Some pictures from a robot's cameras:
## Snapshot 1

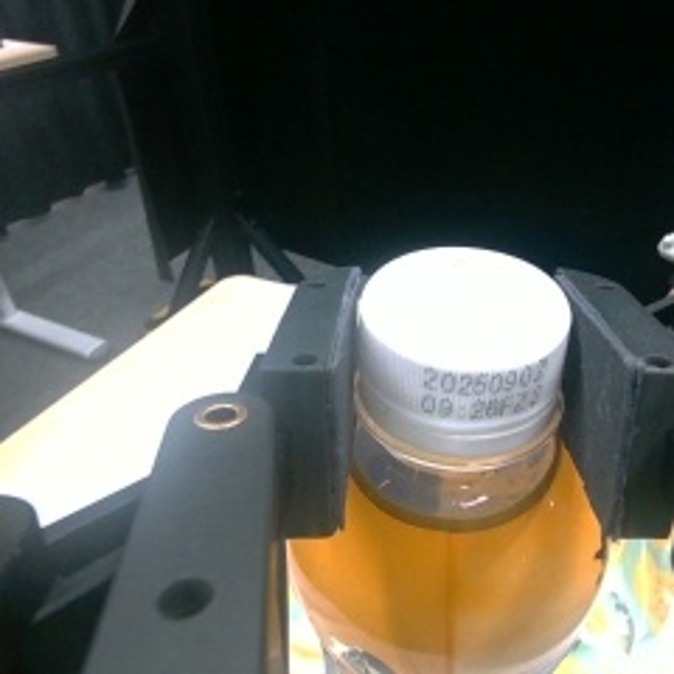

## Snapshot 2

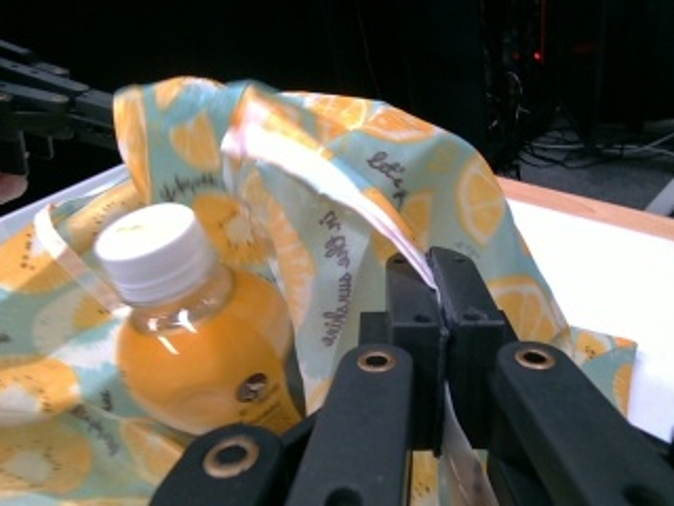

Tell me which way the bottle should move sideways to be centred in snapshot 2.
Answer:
right
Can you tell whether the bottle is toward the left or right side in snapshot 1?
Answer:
right
